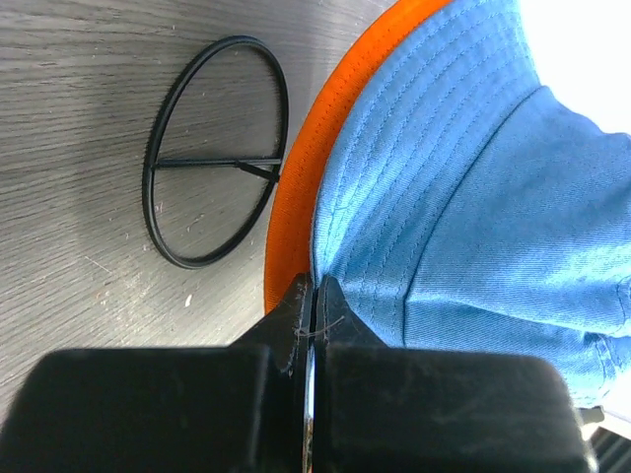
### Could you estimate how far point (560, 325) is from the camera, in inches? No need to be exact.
6 in.

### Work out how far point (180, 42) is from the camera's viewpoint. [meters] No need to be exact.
0.17 m.

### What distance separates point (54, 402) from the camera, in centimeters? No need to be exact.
3 cm.

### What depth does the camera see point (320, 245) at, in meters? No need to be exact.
0.14 m.

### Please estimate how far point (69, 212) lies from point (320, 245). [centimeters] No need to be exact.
10 cm.

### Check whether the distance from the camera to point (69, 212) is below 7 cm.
No.

